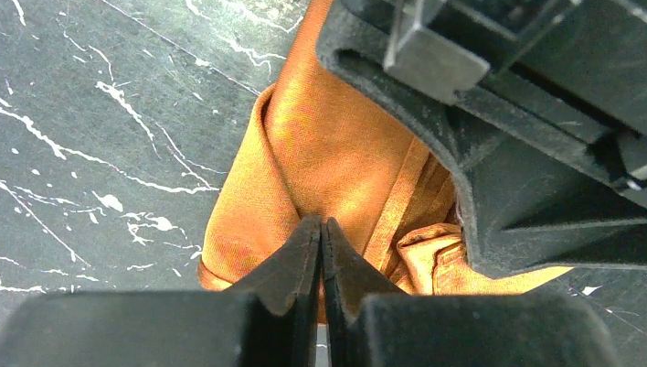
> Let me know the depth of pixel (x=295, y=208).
15.3 cm
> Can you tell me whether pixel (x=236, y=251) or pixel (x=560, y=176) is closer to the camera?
pixel (x=560, y=176)
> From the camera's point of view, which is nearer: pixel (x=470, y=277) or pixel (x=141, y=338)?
pixel (x=141, y=338)
